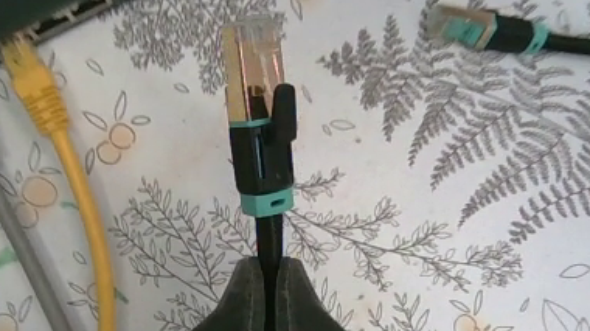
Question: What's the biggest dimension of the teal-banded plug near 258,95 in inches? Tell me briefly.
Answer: Measured along its longest side, the teal-banded plug near 258,95 is about 1.7 in.

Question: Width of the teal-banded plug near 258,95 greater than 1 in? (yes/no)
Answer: no

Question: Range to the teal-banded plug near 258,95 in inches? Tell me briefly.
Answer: The teal-banded plug near 258,95 has a depth from the camera of 5.2 in.

